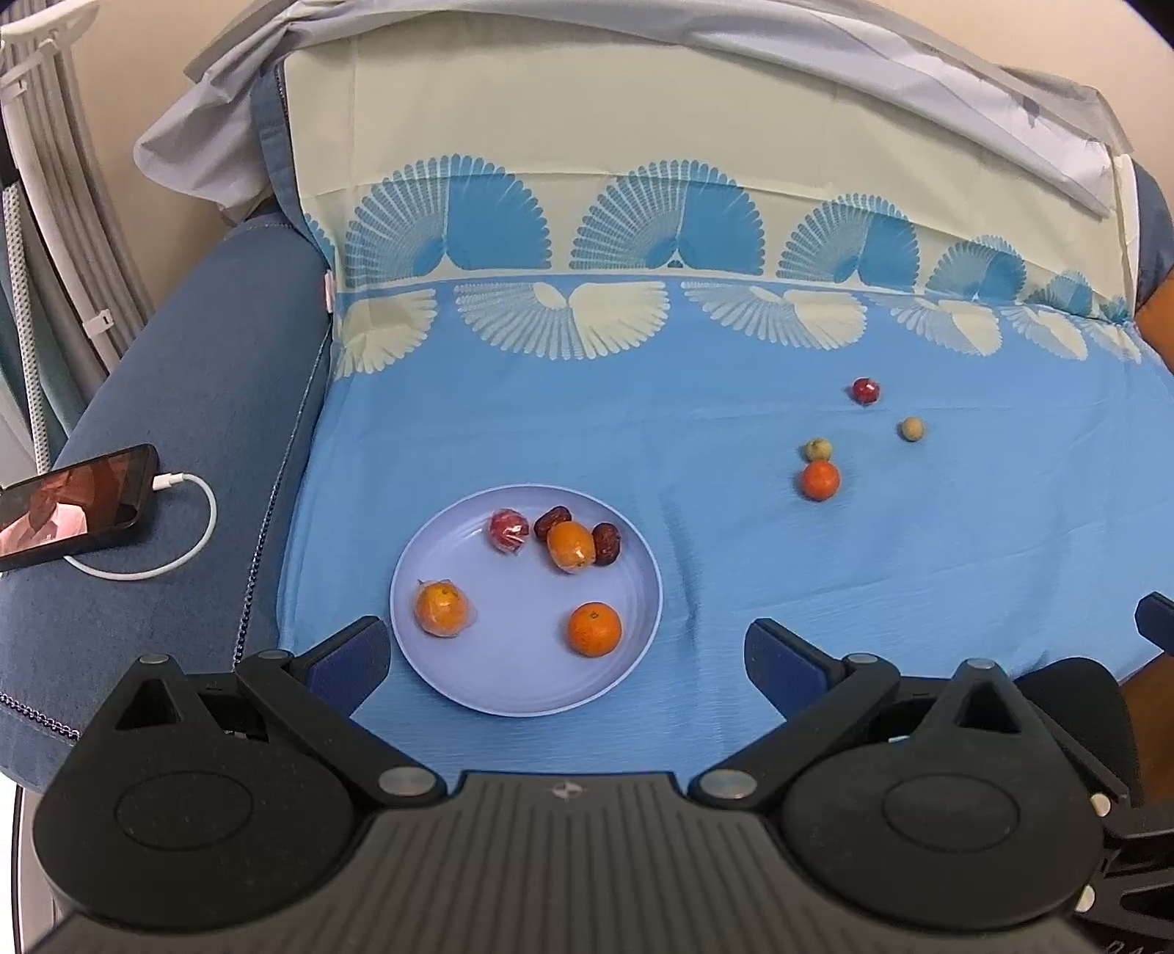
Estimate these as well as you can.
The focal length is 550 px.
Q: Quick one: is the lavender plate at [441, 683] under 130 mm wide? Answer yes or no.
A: no
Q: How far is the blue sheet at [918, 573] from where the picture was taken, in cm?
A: 41.9 cm.
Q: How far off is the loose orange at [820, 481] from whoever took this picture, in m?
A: Looks like 0.469 m.
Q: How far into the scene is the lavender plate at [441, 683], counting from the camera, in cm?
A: Approximately 35.0 cm.
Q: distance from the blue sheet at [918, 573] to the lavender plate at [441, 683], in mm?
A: 414 mm or so.
